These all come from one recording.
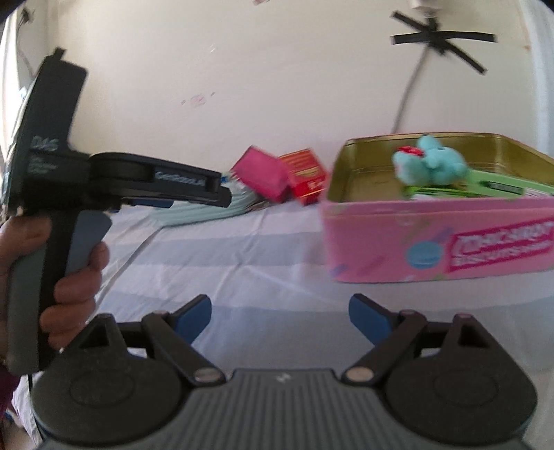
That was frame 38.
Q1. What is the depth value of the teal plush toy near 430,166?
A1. 11.8 in

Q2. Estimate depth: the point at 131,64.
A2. 17.4 in

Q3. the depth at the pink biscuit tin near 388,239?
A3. 7.1 in

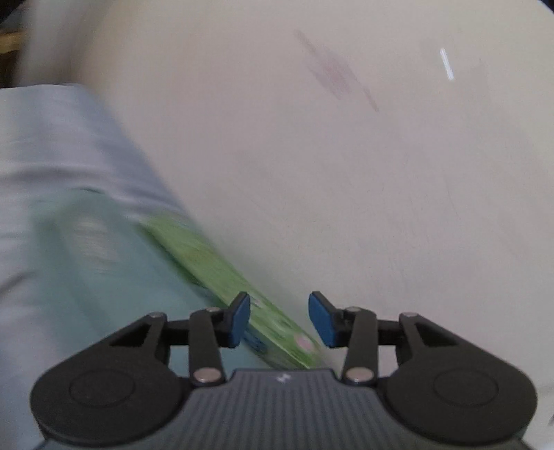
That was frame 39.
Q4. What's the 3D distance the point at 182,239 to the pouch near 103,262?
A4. 4.1 in

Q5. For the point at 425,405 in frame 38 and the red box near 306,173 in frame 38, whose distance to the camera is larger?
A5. the red box near 306,173 in frame 38

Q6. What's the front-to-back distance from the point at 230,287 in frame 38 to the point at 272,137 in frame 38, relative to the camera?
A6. 9.8 in

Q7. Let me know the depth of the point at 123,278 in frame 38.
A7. 12.1 in

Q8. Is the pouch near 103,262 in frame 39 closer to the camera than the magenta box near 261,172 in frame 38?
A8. yes

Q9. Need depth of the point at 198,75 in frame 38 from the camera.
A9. 17.5 in

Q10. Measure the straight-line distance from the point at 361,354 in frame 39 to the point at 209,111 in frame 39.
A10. 9.9 in

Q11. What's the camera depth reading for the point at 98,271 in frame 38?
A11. 5.1 in

